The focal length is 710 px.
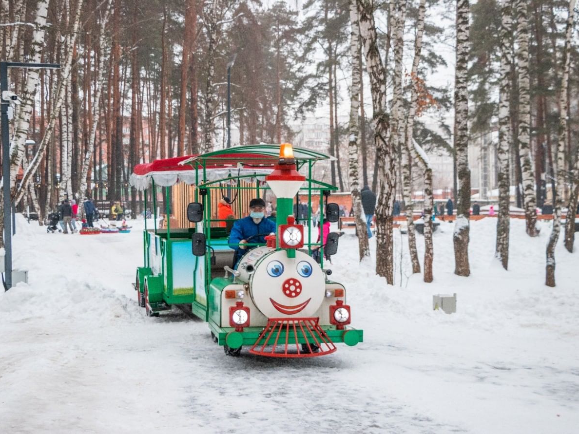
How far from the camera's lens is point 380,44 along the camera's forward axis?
37802mm

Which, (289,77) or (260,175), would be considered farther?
(289,77)

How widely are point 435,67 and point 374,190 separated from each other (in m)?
13.0

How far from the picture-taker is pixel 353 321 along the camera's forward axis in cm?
1169

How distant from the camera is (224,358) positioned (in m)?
8.74

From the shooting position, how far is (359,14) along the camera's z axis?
1503cm

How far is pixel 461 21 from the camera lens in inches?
679

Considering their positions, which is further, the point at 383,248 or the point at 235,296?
the point at 383,248

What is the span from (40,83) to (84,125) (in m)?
4.83

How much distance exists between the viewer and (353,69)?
18.5m

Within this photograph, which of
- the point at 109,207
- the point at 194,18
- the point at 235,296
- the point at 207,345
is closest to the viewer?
the point at 235,296

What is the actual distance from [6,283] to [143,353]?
6597 millimetres

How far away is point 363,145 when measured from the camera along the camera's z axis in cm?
4339

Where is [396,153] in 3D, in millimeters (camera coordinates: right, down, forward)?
(3325, -1975, 21936)

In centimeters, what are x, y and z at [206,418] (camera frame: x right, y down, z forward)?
(-71, 173, 608)

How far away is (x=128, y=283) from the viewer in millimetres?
17374

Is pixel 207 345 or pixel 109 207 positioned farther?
pixel 109 207

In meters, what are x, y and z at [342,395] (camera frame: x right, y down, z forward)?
(0.52, 1.73, 6.87)

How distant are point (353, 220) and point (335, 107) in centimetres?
1283

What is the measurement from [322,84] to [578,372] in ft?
126

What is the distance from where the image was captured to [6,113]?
46.2 ft

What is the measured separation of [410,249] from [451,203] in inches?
886

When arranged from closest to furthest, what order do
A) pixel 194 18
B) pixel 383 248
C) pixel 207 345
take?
pixel 207 345 < pixel 383 248 < pixel 194 18
